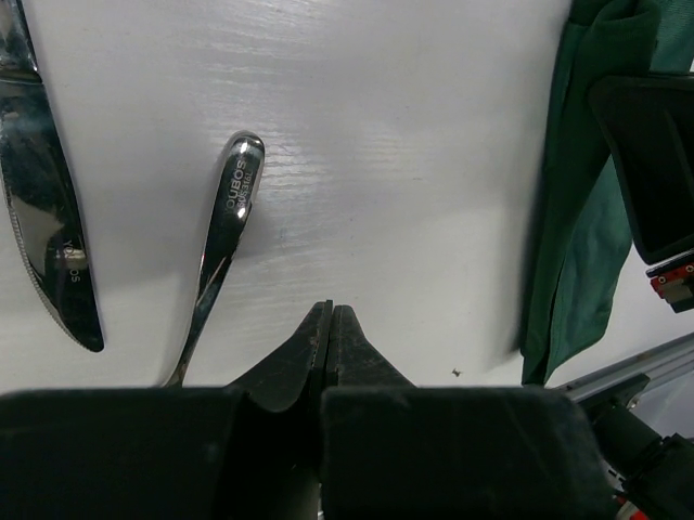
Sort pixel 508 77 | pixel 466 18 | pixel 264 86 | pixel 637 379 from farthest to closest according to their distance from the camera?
pixel 637 379 > pixel 508 77 > pixel 466 18 > pixel 264 86

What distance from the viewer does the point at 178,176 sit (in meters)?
0.13

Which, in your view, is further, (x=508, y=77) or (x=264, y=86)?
(x=508, y=77)

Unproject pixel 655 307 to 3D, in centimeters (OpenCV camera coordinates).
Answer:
(31.3, 4.2, 43.0)

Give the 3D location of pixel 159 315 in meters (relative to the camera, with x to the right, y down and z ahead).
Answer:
(-0.070, 0.018, 0.156)

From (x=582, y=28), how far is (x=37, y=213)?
0.21m

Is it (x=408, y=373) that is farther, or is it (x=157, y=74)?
(x=408, y=373)

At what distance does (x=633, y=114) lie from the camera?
6.07 inches

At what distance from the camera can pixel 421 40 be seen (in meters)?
0.15

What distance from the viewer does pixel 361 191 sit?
0.565ft

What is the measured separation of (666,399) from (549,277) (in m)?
0.62

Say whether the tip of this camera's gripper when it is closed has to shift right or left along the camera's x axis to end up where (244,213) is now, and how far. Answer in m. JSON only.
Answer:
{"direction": "left", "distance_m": 0.031}

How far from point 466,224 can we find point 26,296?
0.18 m

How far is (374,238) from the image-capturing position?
0.19m

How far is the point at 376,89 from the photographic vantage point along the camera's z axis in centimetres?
15.2

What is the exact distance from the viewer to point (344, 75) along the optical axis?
14.3 cm

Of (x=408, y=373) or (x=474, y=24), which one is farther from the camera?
(x=408, y=373)

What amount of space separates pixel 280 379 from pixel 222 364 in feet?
0.37

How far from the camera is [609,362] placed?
17.81 inches

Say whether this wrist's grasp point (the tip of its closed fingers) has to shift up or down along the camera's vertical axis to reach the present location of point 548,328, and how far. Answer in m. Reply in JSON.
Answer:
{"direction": "down", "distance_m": 0.025}

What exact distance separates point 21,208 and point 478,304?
0.23 m

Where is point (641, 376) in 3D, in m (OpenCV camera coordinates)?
(0.368, 0.140, 0.531)

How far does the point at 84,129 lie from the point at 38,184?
20 millimetres

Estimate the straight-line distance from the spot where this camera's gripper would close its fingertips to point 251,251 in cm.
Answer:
4.0

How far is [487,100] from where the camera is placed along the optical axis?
179 mm

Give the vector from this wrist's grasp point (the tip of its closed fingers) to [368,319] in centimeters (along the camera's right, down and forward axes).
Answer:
(1.5, 1.1, 6.7)

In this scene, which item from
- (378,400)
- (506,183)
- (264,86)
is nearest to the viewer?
(378,400)
